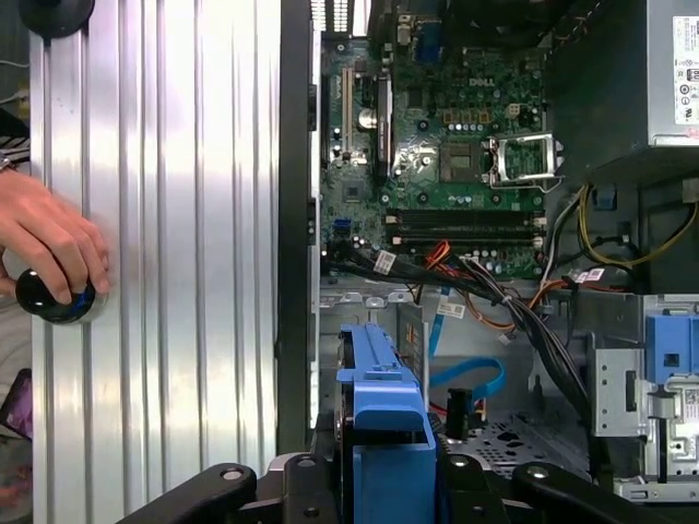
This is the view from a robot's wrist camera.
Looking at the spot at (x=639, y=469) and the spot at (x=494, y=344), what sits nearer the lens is the spot at (x=639, y=469).
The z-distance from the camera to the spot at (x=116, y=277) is 449 millimeters.
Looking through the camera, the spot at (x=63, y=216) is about 408 millimeters away.
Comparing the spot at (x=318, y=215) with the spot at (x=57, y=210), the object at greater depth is the spot at (x=57, y=210).
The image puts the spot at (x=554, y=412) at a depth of 425 millimeters.
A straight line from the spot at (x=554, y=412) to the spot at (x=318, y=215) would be 317 millimeters long.
